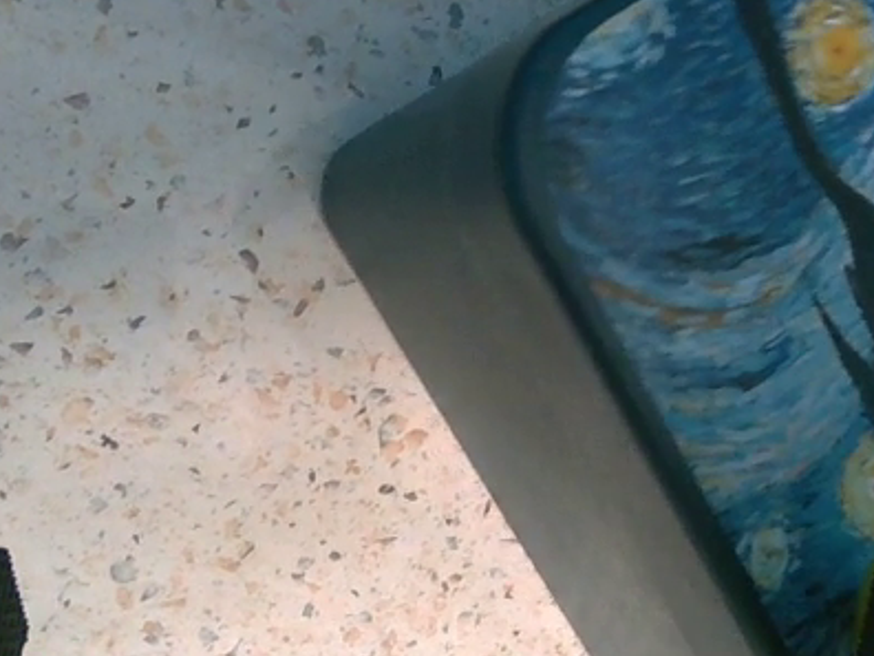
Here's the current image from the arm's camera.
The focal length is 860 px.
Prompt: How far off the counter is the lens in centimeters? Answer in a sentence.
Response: The camera is at 14.2 centimeters.

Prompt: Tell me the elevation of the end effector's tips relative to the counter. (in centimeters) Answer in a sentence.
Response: The drop is 5.6 centimeters.

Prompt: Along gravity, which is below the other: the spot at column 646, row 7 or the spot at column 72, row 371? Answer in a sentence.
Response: It's the spot at column 72, row 371.

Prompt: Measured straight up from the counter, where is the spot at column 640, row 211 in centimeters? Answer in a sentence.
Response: It's 7.4 centimeters up.

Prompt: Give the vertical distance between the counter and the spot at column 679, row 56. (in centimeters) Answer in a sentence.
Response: Its height is 7.5 centimeters.

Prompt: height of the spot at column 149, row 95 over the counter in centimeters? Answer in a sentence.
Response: Its height is 0.0 centimeters.

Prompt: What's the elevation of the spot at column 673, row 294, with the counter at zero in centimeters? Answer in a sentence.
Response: Its height is 7.4 centimeters.

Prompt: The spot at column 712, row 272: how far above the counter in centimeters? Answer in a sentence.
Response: Its height is 7.4 centimeters.

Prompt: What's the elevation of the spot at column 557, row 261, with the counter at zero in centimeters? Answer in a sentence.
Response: It's 7.4 centimeters up.

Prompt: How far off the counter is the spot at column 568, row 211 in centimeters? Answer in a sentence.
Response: It's 7.4 centimeters up.

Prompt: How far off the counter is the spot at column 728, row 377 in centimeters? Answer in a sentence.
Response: Its height is 7.4 centimeters.

